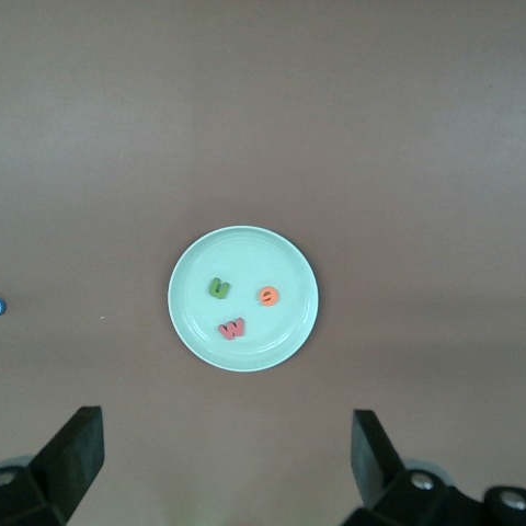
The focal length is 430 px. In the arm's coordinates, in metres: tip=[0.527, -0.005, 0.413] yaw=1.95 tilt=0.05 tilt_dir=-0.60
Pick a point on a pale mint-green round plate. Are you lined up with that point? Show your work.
Pale mint-green round plate: pixel (252, 258)
Where the gripper would land: (261, 264)
Error right in the picture ≈ -0.012 m
Error up in the picture ≈ 0.009 m
Picture right, in the arm's axes = (cos(yaw), sin(yaw)) = (cos(1.95), sin(1.95)) = (-0.370, 0.929)
Picture up, in the arm's axes = (-sin(yaw), cos(yaw)) = (-0.929, -0.370)
Move = error right × picture right + error up × picture up = -0.012 × (-0.370, 0.929) + 0.009 × (-0.929, -0.370) = (-0.004, -0.014) m
Goal = tip + move = (0.527, -0.005) + (-0.004, -0.014) = (0.523, -0.019) m
Length of the move = √((-0.004)² + (-0.014)²) = 0.015 m
Lined up (within 0.02 m)? 0.015 < 0.02, so yes
